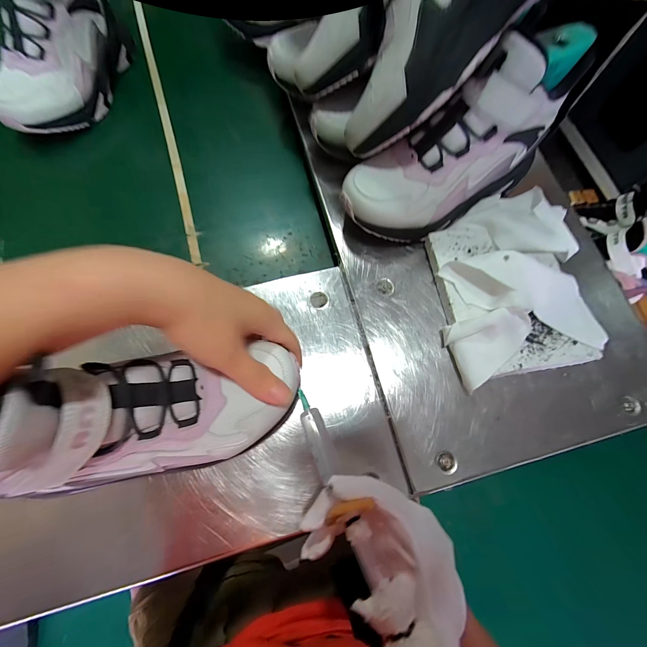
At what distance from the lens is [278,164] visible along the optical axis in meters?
0.415

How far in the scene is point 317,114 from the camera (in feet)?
1.103

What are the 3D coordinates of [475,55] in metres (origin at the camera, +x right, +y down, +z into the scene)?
(0.112, -0.198, 0.225)

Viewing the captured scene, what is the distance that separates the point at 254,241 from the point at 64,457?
0.930 feet

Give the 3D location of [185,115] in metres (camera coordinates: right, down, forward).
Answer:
(-0.196, -0.296, 0.434)

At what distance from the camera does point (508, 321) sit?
0.288 metres

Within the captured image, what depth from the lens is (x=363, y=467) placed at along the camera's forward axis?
0.325 meters

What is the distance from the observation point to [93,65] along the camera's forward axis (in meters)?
0.411

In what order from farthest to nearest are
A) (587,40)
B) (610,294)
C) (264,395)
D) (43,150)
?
(43,150)
(610,294)
(587,40)
(264,395)

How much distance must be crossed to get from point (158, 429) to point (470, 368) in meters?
0.266

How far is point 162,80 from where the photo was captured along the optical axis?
1.510 ft

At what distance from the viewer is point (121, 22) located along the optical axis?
0.453 m

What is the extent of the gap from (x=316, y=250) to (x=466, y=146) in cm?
18.7

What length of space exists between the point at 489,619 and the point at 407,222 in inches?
72.38

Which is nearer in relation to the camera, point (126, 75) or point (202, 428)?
point (202, 428)

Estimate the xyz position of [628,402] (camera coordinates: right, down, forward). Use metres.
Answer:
(0.303, 0.079, 0.304)

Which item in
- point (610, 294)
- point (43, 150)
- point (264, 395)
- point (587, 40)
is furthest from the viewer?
point (43, 150)

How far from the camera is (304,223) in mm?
391

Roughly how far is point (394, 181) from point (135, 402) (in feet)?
0.944

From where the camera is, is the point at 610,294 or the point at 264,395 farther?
the point at 610,294

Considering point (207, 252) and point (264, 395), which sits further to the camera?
point (207, 252)

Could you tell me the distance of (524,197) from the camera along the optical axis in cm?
36.2

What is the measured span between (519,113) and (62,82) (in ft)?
1.744
